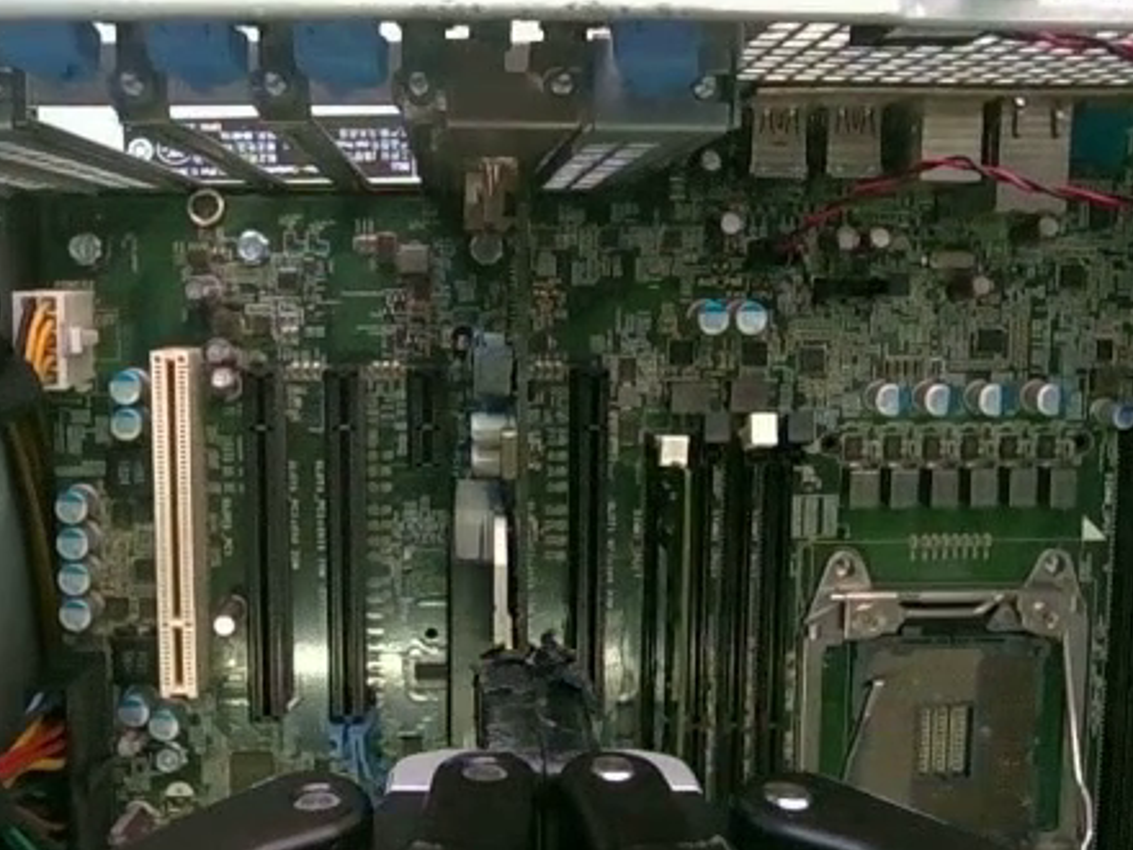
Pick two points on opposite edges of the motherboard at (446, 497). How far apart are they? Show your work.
Physical size ≈ 27.3 cm
Edge pixels: (60, 494), (1123, 505)
Size in pixels = √((1123 − 60)² + (505 − 494)²) = 1063 px
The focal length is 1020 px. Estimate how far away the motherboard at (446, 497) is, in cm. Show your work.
Distance = focal length × physical size ÷ size in pixels = 1020 × 27.3 ÷ 1063 = 26.2 cm
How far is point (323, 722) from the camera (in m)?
0.263
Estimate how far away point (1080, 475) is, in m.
0.262
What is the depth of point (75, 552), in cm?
25.1
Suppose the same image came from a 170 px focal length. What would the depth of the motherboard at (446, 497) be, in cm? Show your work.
Distance = focal length × physical size ÷ size in pixels = 170 × 27.3 ÷ 1063 = 4.4 cm
